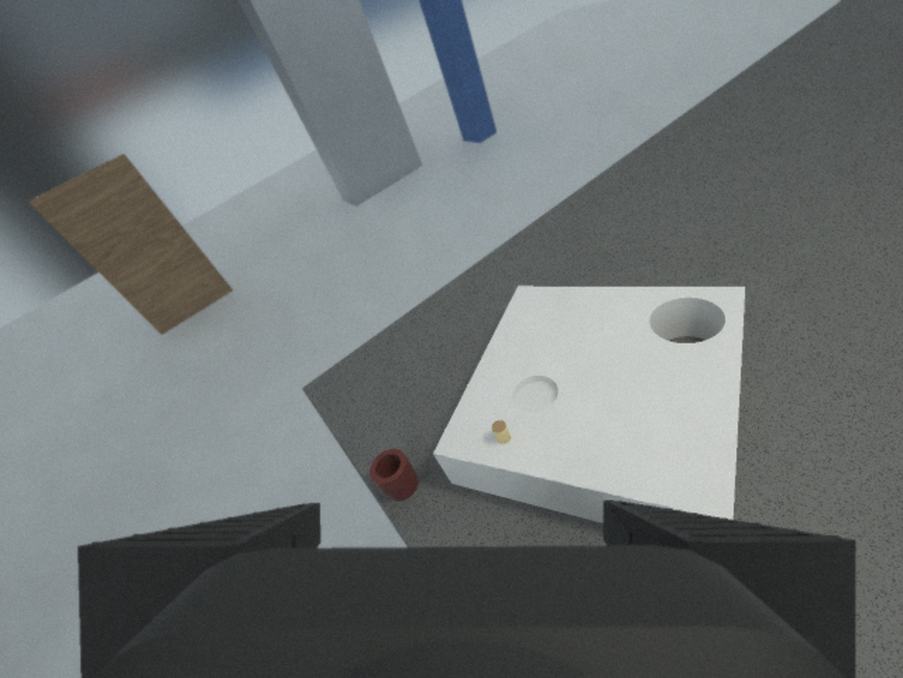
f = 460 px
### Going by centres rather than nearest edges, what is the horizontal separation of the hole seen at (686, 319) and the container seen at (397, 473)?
24.7 centimeters.

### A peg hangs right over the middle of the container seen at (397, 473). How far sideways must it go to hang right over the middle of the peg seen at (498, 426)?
9.4 centimeters.

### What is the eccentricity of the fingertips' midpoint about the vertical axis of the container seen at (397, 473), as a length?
16.8 centimeters.

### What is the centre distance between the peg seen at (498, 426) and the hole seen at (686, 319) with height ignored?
16.1 centimeters.

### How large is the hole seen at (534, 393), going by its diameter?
3.4 centimeters.

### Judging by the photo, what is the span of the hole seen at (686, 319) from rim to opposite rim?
5.0 centimeters.

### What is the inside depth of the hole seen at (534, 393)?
0.7 centimeters.

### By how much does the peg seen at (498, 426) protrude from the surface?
1.4 centimeters.

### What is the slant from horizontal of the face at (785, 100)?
0°.

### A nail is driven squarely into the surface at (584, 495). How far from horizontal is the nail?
1°.

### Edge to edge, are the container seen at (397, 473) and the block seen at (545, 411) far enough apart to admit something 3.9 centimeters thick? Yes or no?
No.

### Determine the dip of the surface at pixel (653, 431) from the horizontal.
0°.

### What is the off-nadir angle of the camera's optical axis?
51°.

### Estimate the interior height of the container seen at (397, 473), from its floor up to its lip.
2.3 centimeters.

